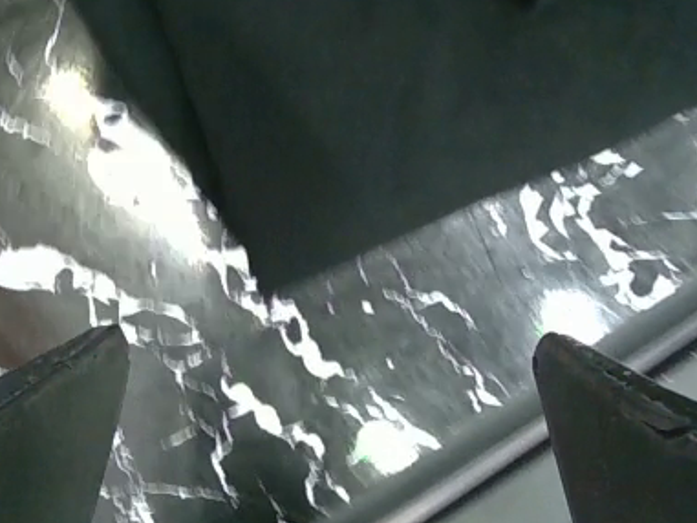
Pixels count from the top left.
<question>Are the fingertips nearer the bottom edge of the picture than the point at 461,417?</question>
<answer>no</answer>
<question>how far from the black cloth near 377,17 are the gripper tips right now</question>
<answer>~5.4 inches</answer>
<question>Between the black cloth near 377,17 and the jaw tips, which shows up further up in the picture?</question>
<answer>the black cloth near 377,17</answer>
